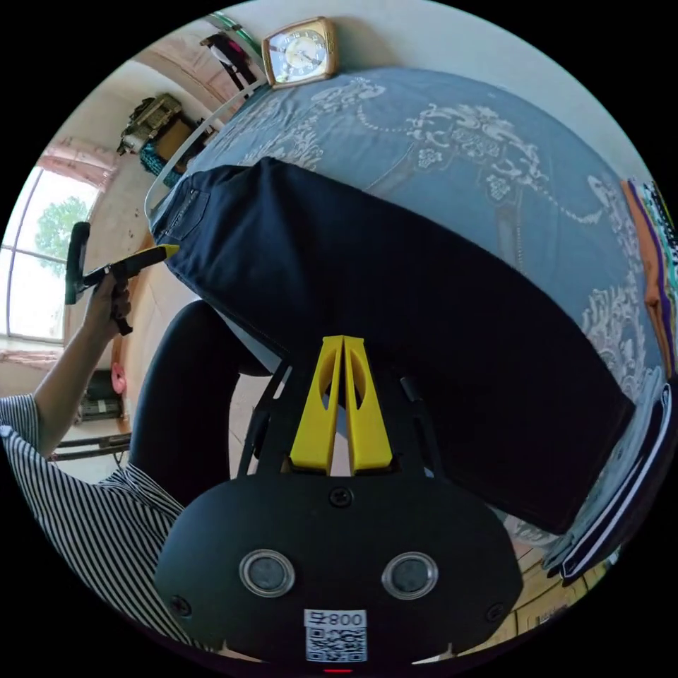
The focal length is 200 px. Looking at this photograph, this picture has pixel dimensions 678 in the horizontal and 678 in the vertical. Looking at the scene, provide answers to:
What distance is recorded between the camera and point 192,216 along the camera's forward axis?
0.606 metres

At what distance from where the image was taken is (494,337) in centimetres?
29.5

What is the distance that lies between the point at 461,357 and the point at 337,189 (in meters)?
0.461

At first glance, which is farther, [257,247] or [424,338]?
[257,247]

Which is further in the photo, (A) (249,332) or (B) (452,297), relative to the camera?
(A) (249,332)

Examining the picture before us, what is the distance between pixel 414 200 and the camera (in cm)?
36.8

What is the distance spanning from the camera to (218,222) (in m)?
0.523

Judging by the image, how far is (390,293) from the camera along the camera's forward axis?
1.155ft

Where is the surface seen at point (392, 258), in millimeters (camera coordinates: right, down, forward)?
(96, -168, 355)

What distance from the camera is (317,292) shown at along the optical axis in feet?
1.292

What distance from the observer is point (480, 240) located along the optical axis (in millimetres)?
318

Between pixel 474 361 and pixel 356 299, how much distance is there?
0.802 feet

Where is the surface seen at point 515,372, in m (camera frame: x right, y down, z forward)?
(0.316, 0.049, 0.279)

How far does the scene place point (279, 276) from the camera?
16.77 inches

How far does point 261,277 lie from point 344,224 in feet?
0.750

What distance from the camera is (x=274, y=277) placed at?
43.0 centimetres

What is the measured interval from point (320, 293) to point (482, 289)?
1.035ft

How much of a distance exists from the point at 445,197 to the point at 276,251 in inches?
16.59

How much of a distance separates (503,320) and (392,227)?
0.282 metres

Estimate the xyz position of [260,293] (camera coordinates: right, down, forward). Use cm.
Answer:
(-19.2, -12.3, 43.6)
